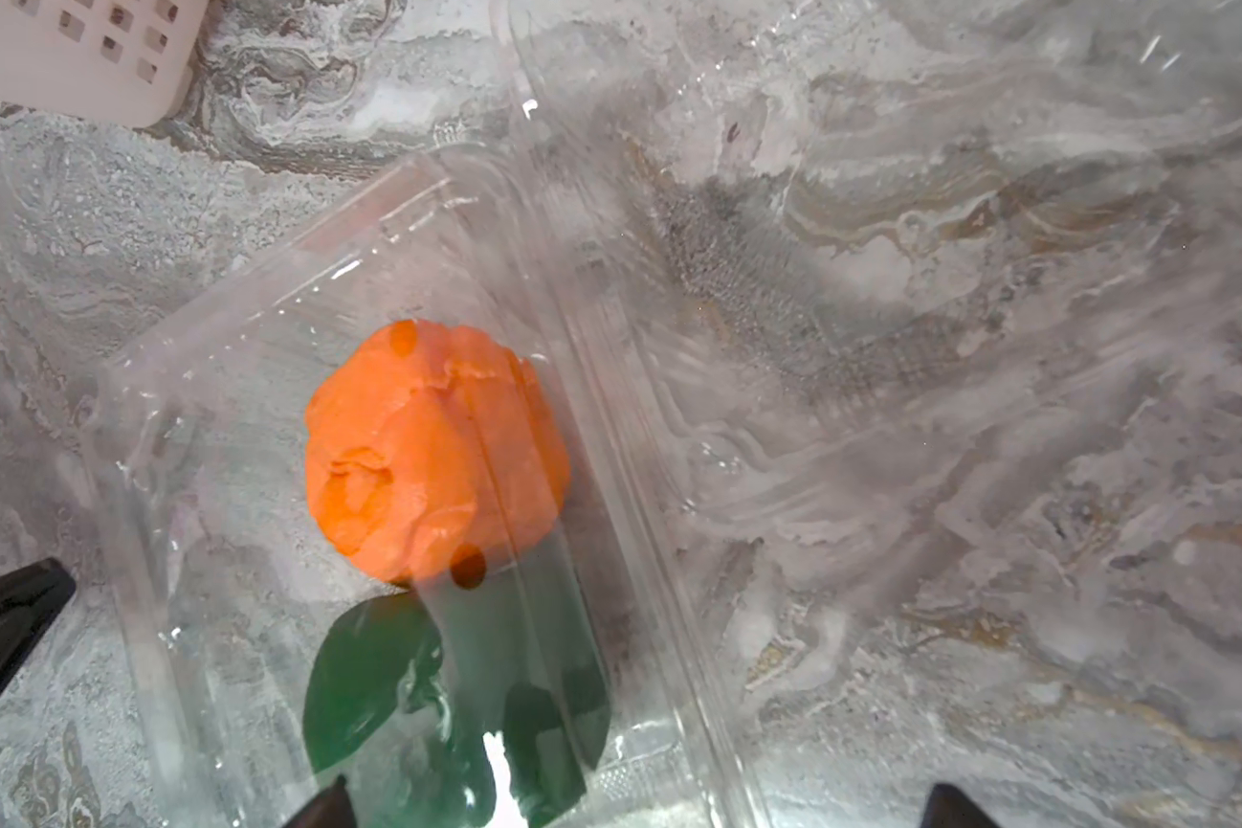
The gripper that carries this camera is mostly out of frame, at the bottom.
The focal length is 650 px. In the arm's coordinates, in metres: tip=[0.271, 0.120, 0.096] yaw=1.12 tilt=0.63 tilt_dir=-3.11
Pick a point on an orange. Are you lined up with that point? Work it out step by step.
Orange: at (438, 458)
Going straight down, the gripper lands at: (730, 682)
Gap right in the picture ≈ -0.054 m
Gap up in the picture ≈ 0.055 m
Picture right, in the arm's axes = (cos(yaw), sin(yaw)) = (cos(1.12), sin(1.12)) = (0.436, 0.900)
Picture up, in the arm's axes = (-sin(yaw), cos(yaw)) = (-0.900, 0.436)
Move = gap right * picture right + gap up * picture up = -0.054 * (0.436, 0.900) + 0.055 * (-0.900, 0.436) = (-0.073, -0.025) m
Goal = tip + move = (0.271, 0.120) + (-0.073, -0.025) = (0.198, 0.095) m
Length of the move = sqrt((-0.073)^2 + (-0.025)^2) = 0.077 m
Lined up (within 0.02 m)? 0.077 >= 0.02, so no
